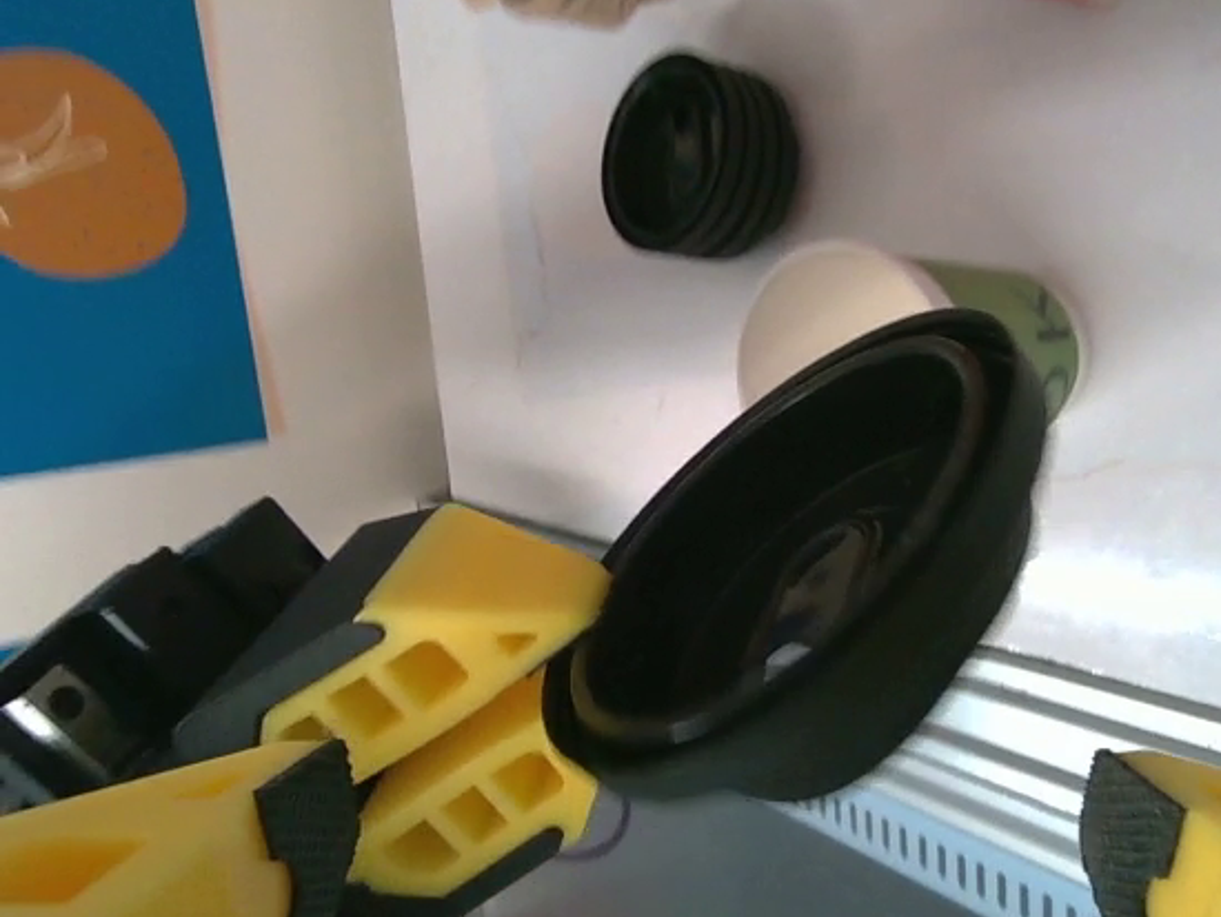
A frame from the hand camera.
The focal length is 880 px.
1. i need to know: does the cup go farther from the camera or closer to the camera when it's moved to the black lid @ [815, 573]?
Closer
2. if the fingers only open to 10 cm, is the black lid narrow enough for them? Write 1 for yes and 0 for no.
1
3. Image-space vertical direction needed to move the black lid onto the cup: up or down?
Up
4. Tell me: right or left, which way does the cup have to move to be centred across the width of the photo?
Left
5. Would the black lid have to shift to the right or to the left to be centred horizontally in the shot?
Left
